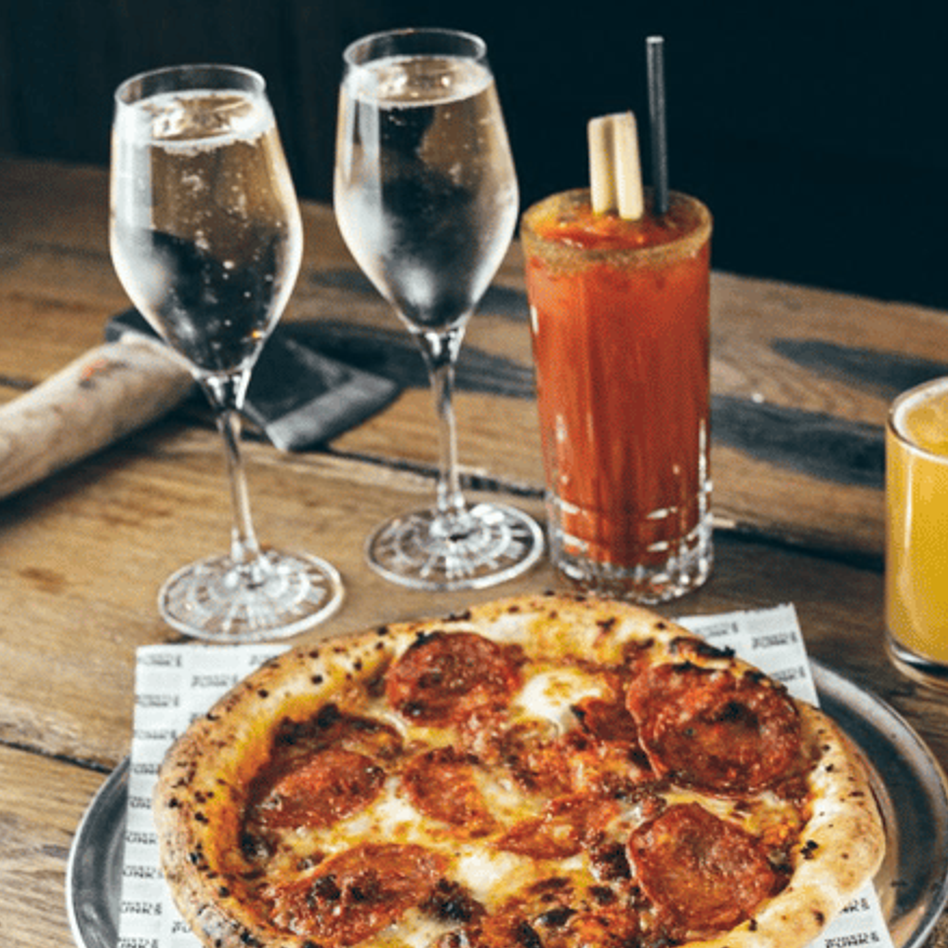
[request] The point at [371, 743] — depth, in m? A rough figure will do. Tell me briefly.
[reply] The distance from the camera to the point at [371, 743] is 1.2m.
[request] Please give distance of the pepperoni pizza seen at [514, 821] from the point at [804, 808]. [m] A rough figure will do. Tell me briefly.
[reply] The Euclidean distance from the pepperoni pizza seen at [514, 821] to the point at [804, 808] measures 0.1m.
[request] Can you tell how far the point at [94, 602] is from the camera, in m? A rough figure will do. Tell me briefly.
[reply] The distance from the camera to the point at [94, 602] is 1.4m.
